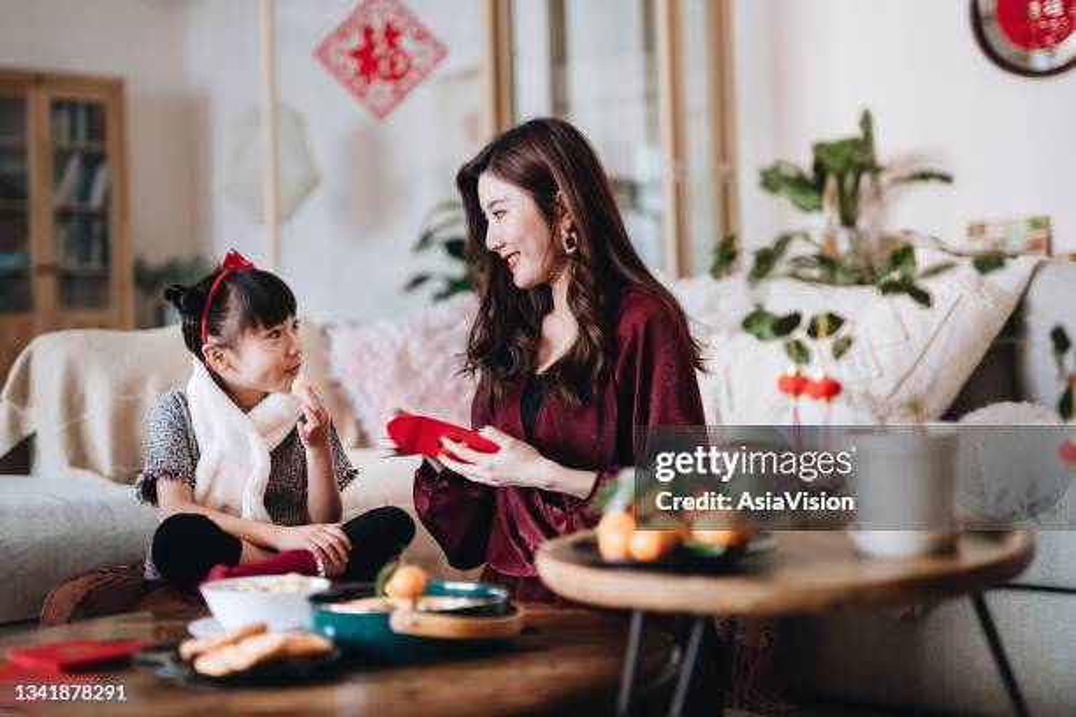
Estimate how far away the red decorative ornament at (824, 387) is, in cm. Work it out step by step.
Edge pixels: (805, 389), (842, 389)
Actual span ≈ 7.8 cm
Span in the image = 842 - 805 = 37 px
Focal length ≈ 1280 px
Distance from the camera = focal length × actual span / span in the image = 1280 × 7.8 / 37 = 269.8 cm
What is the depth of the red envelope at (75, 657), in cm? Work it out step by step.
Edge pixels: (6, 656), (142, 648)
Actual span ≈ 13.3 cm
Span in the image = √((142 - 6)² + (656 - 648)²) = 136 px
Distance from the camera = focal length × actual span / span in the image = 1280 × 13.3 / 136 = 125.2 cm
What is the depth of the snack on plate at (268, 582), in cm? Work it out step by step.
Edge pixels: (225, 580), (309, 580)
Actual span ≈ 9.1 cm
Span in the image = 309 - 225 = 84 px
Distance from the camera = focal length × actual span / span in the image = 1280 × 9.1 / 84 = 138.7 cm
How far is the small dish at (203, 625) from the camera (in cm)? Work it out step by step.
Edge pixels: (187, 631), (220, 624)
Actual span ≈ 3.5 cm
Span in the image = √((220 - 187)² + (631 - 624)²) = 34 px
Distance from the camera = focal length × actual span / span in the image = 1280 × 3.5 / 34 = 131.8 cm
